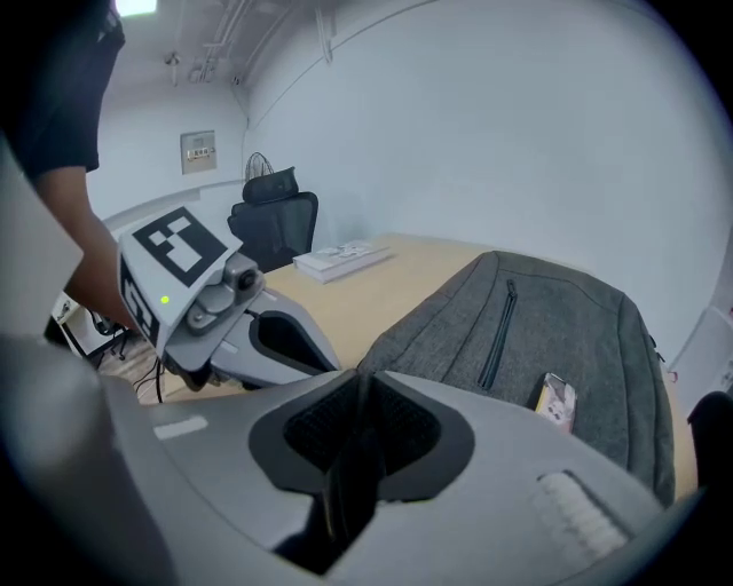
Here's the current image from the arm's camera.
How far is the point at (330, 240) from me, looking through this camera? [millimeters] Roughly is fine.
about 1278 millimetres
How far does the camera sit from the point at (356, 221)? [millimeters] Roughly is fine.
about 1071 millimetres
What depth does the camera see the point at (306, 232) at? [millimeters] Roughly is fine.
about 807 millimetres
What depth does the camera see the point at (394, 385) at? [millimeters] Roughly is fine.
about 83 millimetres
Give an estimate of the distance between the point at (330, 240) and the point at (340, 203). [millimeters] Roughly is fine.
about 301 millimetres
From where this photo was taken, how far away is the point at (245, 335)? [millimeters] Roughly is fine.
about 111 millimetres
